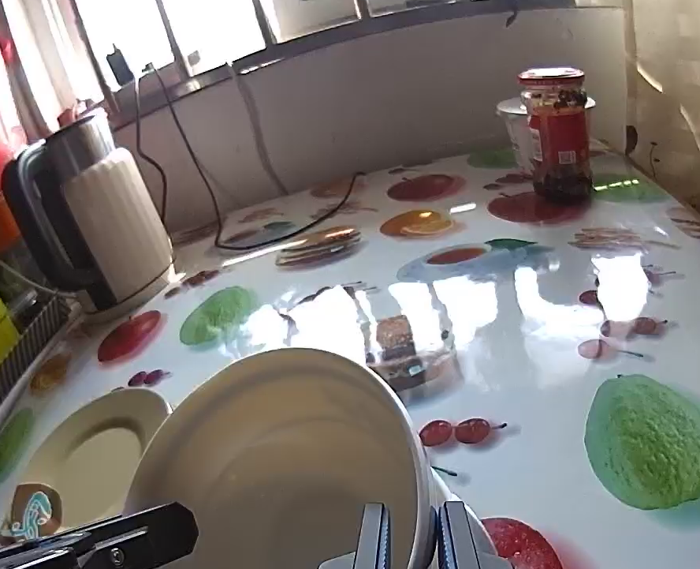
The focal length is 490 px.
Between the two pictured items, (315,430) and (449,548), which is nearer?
(449,548)

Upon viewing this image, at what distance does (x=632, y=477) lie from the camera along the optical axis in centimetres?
19.1

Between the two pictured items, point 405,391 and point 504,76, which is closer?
point 405,391

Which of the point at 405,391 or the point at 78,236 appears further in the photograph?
the point at 78,236

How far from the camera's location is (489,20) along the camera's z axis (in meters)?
0.59

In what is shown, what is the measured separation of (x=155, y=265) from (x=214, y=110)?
279 millimetres

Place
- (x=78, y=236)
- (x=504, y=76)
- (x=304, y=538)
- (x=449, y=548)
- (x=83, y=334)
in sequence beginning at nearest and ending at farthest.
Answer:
(x=449, y=548) < (x=304, y=538) < (x=78, y=236) < (x=83, y=334) < (x=504, y=76)

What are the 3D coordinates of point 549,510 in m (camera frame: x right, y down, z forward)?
(0.092, 0.103, 0.193)

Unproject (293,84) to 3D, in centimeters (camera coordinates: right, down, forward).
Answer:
(-8.7, -29.7, 67.1)

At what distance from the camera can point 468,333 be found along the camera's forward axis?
323 millimetres

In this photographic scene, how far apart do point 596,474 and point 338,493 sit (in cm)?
13.8

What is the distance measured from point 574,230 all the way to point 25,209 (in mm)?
530

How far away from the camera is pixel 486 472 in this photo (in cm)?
22.4

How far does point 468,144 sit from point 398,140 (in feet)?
0.34

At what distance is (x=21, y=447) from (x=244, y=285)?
0.29 m

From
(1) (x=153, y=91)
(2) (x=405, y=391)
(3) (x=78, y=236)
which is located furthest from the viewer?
(1) (x=153, y=91)

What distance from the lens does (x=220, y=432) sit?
0.547 ft

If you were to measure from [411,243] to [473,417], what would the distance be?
23.6cm

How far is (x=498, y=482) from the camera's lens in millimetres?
217

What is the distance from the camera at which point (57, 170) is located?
0.47m

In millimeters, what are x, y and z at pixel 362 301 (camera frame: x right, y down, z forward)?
(10, 14, 398)

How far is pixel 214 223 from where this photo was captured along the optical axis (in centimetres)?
72.6

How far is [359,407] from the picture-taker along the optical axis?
0.14 metres
